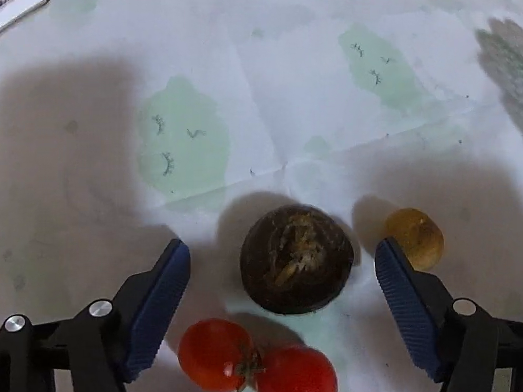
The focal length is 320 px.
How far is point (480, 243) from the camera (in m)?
0.137
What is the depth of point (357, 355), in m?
0.109
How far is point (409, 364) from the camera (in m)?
0.108
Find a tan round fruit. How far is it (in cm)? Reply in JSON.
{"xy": [412, 228], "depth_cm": 11.8}
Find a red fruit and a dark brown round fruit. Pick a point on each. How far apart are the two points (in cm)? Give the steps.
Red fruit: pixel (296, 382), depth ≈ 8.3 cm
Dark brown round fruit: pixel (296, 258), depth ≈ 10.1 cm
Offset in the image plane ≈ 3.7 cm
Depth offset = 10.1 - 8.3 = 1.8 cm
Straight-line distance = sqrt(offset in the image plane^2 + depth offset^2) = sqrt(3.7^2 + 1.8^2) = 4.1 cm
